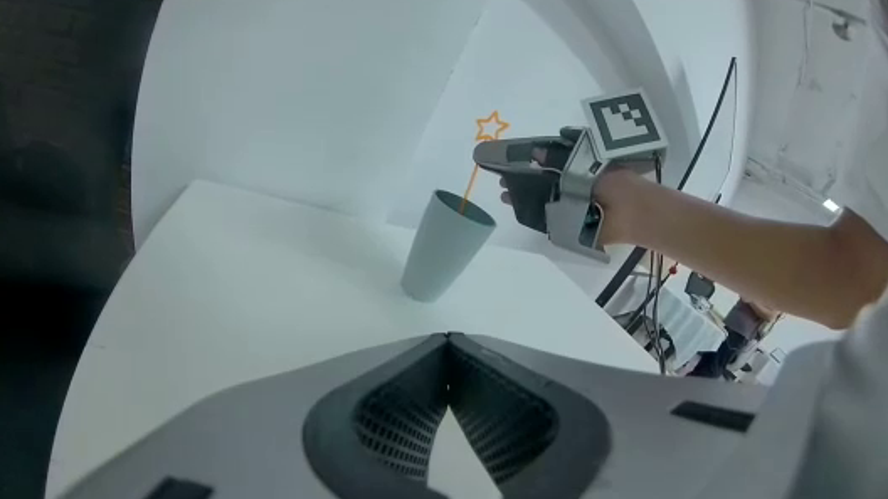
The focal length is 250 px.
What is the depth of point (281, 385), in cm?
6.2
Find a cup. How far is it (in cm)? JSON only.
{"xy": [444, 249], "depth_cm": 26.3}
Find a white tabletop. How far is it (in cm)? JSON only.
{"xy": [237, 273], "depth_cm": 20.1}
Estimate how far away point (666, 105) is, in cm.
75.6
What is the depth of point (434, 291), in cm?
29.1
